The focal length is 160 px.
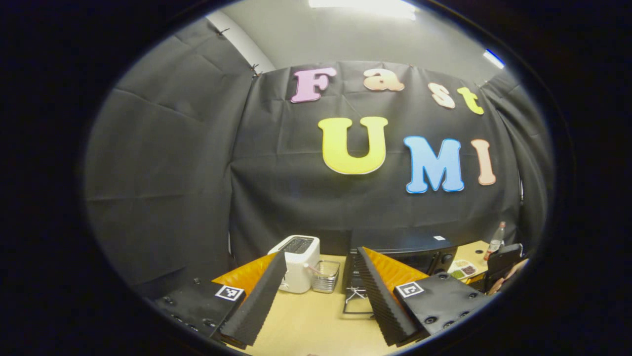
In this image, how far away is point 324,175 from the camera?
2.456ft

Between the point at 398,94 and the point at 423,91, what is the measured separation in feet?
0.688

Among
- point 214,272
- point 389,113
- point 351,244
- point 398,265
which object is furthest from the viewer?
point 389,113

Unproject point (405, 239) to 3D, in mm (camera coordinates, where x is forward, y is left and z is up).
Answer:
(440, -303, -221)

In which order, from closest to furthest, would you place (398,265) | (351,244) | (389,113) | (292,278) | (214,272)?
(398,265), (292,278), (351,244), (214,272), (389,113)

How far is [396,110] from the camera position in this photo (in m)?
0.713

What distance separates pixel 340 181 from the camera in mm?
729

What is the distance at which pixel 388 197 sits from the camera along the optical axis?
67.8 centimetres

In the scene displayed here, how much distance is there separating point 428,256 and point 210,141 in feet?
3.443

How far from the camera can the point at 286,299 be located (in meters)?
0.360

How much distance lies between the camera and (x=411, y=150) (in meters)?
0.671

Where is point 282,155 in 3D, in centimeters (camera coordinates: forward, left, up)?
(81.3, 17.7, 15.6)

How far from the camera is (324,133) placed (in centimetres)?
77.8

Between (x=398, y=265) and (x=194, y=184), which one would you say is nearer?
(x=398, y=265)

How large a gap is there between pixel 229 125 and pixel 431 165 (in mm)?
1152

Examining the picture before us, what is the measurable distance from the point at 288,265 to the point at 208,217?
49.6 cm

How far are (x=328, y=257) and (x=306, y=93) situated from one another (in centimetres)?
107.5

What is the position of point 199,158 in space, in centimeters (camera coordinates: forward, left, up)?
(59.7, 55.4, 12.1)

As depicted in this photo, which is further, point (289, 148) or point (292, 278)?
point (289, 148)

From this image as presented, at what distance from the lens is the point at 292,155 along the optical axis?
0.801 meters

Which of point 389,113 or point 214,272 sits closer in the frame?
point 214,272

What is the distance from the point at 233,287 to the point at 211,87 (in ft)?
3.434

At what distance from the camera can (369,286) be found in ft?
0.290
